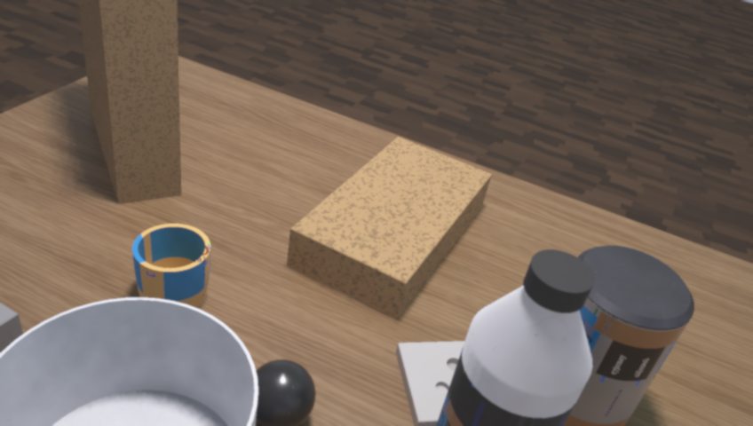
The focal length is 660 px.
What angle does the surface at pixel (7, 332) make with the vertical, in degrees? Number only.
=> 0
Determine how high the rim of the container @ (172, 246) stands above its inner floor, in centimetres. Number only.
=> 3.8
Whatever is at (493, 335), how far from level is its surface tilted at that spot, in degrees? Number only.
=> 61
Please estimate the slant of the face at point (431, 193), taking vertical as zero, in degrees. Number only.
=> 90
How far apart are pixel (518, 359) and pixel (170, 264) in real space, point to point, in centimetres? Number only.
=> 29.0
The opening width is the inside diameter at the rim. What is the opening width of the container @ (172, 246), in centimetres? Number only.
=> 4.5
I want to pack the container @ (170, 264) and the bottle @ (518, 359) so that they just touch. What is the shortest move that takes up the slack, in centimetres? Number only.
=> 18.9
